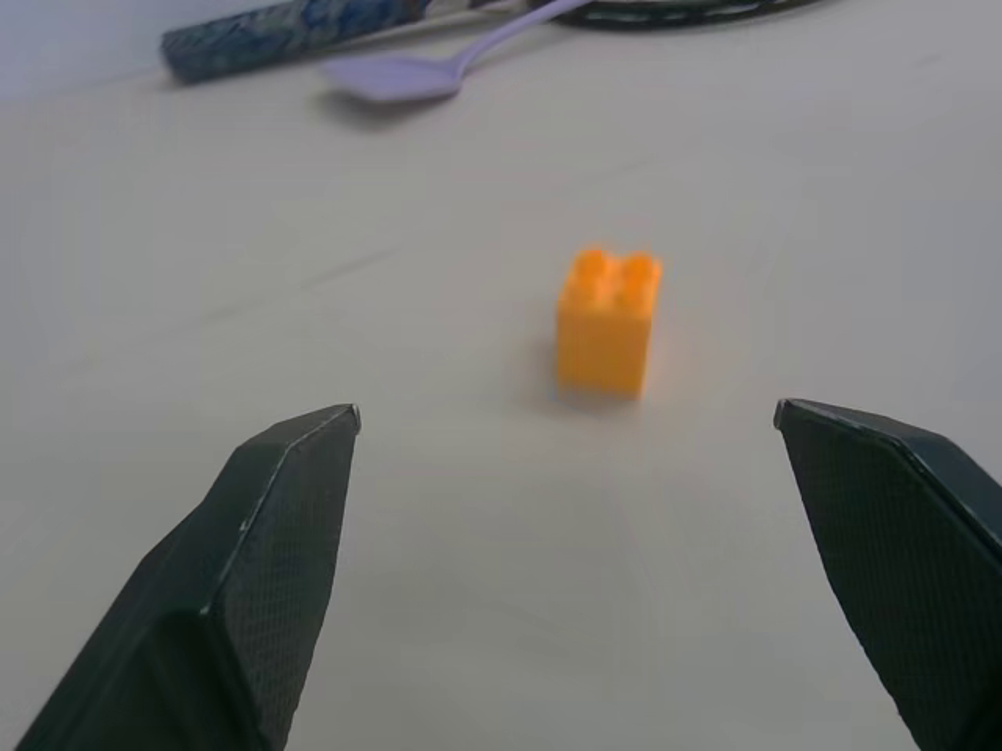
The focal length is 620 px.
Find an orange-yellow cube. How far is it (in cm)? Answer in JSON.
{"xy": [606, 301], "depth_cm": 18.1}
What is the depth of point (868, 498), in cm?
7.6
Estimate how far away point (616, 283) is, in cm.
18.7
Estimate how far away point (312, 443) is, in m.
0.079
